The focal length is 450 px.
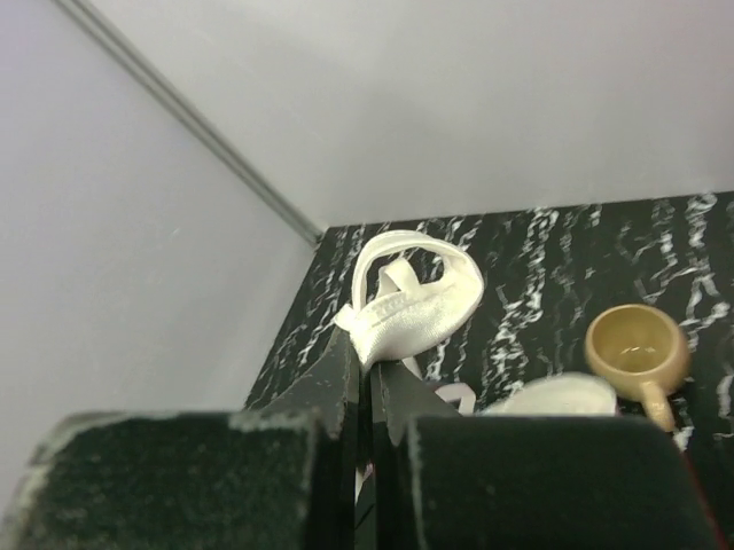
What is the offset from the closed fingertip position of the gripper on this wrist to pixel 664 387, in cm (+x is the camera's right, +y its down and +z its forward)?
(30.1, 9.1, 30.5)

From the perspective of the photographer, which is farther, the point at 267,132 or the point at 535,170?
the point at 267,132

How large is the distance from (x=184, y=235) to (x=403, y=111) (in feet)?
1.553

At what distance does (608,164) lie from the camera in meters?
0.635

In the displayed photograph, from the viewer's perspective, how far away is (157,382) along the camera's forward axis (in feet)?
2.695

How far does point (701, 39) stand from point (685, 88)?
0.195 feet

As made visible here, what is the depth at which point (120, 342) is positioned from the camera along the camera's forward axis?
77.1cm

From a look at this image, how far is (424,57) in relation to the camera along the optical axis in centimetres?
58.6

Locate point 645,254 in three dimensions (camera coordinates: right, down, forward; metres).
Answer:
(0.376, -0.034, 0.612)

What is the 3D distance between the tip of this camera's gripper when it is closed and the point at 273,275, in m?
0.896

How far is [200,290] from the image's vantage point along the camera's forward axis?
88.2 centimetres

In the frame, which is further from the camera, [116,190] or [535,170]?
[116,190]

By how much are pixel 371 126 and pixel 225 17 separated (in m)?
0.261

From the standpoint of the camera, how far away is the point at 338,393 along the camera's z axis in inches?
3.55

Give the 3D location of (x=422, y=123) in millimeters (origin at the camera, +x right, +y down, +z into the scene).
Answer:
(78, -240, 684)

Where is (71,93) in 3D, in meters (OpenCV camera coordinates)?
(-0.477, -0.297, 0.705)

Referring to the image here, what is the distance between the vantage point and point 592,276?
637 millimetres

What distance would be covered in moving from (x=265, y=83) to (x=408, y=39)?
26.7 centimetres

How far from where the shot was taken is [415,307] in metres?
0.124

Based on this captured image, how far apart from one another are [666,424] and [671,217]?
0.322 metres

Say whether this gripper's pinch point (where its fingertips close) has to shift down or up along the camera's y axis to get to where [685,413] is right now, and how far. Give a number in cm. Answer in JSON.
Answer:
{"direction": "down", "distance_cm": 12.7}

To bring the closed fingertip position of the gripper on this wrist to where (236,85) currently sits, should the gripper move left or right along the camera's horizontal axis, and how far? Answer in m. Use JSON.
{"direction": "left", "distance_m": 0.224}

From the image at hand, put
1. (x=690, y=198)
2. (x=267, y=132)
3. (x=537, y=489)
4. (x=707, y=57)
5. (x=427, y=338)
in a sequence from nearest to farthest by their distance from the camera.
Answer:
(x=537, y=489)
(x=427, y=338)
(x=707, y=57)
(x=690, y=198)
(x=267, y=132)

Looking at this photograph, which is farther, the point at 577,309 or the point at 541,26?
the point at 577,309

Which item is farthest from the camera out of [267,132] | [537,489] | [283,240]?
[283,240]

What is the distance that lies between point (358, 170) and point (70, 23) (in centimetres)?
51.3

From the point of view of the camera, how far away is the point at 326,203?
0.979m
